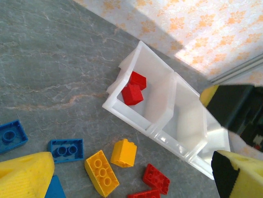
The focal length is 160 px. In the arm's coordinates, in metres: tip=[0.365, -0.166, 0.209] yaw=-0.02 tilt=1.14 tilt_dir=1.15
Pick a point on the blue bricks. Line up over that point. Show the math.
Blue bricks: pixel (65, 149)
Going straight down, the gripper lands at: (44, 181)
Offset right in the picture ≈ 0.014 m
Offset up in the picture ≈ 0.041 m
Picture right, in the arm's axes = (cos(yaw), sin(yaw)) = (cos(-0.02), sin(-0.02)) = (1.000, -0.020)
Picture up, in the arm's axes = (-sin(yaw), cos(yaw)) = (0.020, 1.000)
Move = offset right × picture right + offset up × picture up = 0.014 × (1.000, -0.020) + 0.041 × (0.020, 1.000) = (0.015, 0.041) m
Target = tip + move = (0.365, -0.166) + (0.015, 0.041) = (0.380, -0.125) m
Distance to move = √(0.015² + 0.041²) = 0.044 m
Lined up already (within 0.02 m)? 0.044 ≥ 0.02, so no
